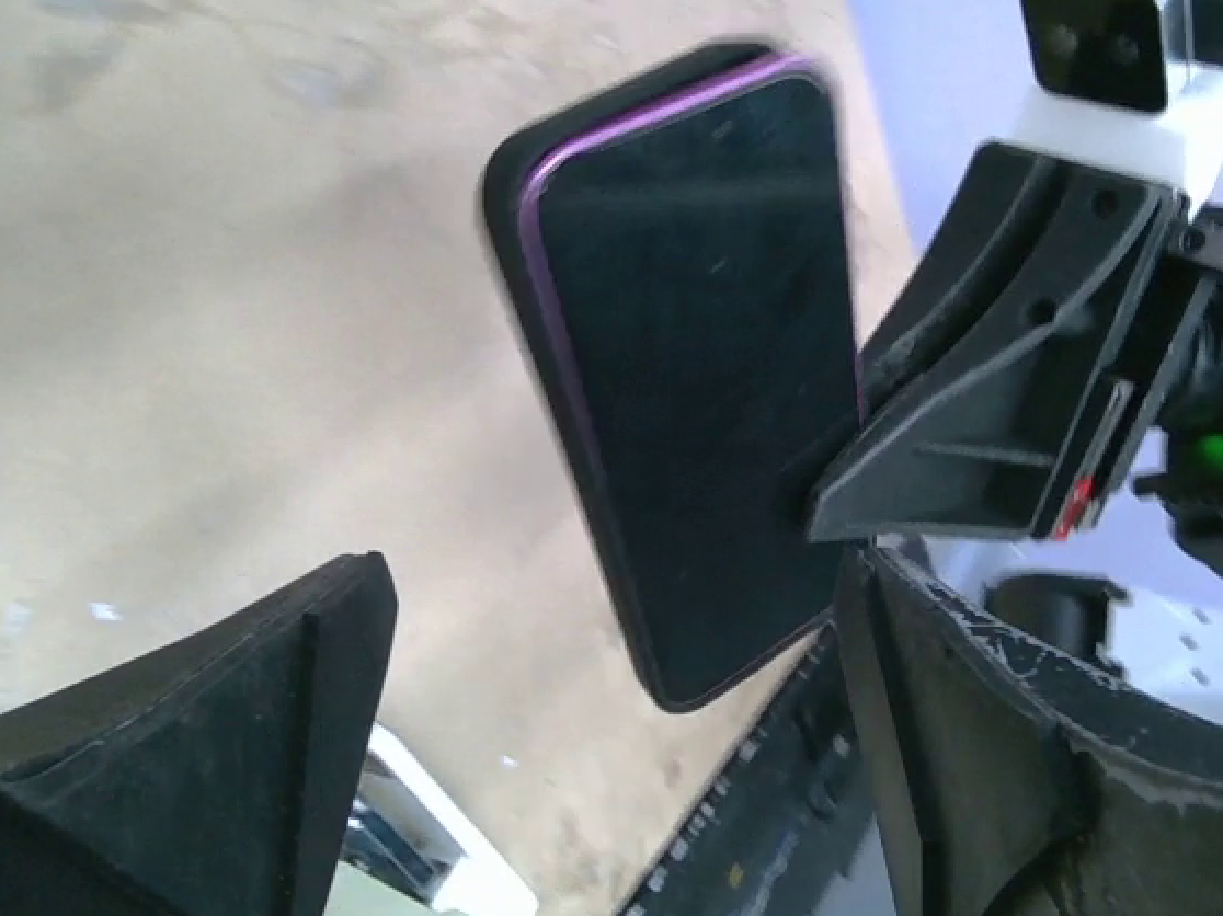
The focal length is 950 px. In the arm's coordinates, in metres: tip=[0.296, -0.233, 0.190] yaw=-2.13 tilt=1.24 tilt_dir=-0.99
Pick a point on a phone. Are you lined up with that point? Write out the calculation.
Phone: at (663, 193)
Spot straight below the gripper: (128, 579)
Offset right in the image ≈ 0.010 m
Offset up in the image ≈ 0.067 m
Image right, in the arm's axes = (cos(yaw), sin(yaw)) = (cos(-2.13), sin(-2.13)) = (-0.531, -0.848)
Image up, in the arm's axes = (-sin(yaw), cos(yaw)) = (0.848, -0.531)
Move = offset right × image right + offset up × image up = 0.010 × (-0.531, -0.848) + 0.067 × (0.848, -0.531) = (0.052, -0.044) m
Target = tip + move = (0.296, -0.233) + (0.052, -0.044) = (0.348, -0.277) m
Distance to move = √(0.052² + (-0.044)²) = 0.068 m
Lined up (within 0.02 m)? 0.068 ≥ 0.02, so no
